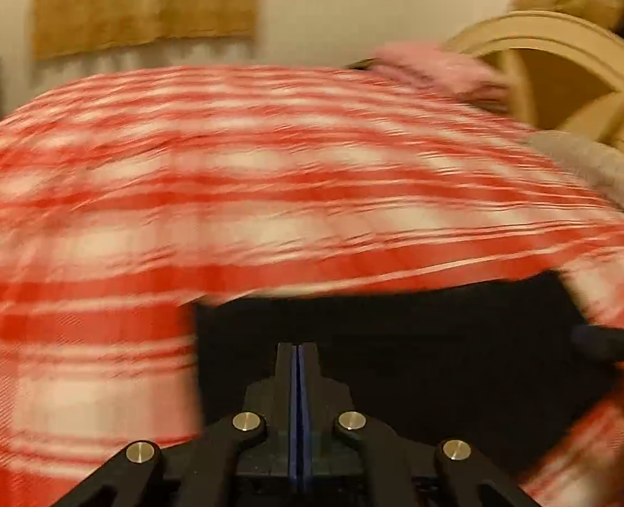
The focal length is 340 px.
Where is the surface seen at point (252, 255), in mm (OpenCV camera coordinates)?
(-51, 2, 287)

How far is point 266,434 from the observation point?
7.3cm

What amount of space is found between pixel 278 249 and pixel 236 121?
1.249ft

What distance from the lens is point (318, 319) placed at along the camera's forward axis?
20.3cm

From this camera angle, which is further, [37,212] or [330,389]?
[37,212]

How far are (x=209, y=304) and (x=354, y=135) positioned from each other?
17.56 inches

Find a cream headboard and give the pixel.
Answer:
(553, 43)

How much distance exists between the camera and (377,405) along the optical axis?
171mm

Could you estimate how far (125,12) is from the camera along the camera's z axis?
1.426 metres

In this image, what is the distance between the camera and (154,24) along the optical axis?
4.937 feet

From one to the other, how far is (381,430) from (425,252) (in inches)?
10.63

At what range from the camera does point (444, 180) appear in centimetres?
47.9

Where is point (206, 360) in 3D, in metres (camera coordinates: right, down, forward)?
(-0.062, 0.063, 0.187)

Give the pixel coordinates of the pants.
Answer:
(426, 325)

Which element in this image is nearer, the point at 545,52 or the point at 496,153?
the point at 496,153

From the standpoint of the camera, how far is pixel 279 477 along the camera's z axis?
6.0 cm

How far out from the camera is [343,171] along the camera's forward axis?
0.446 m

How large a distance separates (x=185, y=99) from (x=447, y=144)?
0.581 meters

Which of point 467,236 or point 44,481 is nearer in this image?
point 44,481

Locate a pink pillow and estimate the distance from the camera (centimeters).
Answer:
(443, 68), 111.5 centimeters
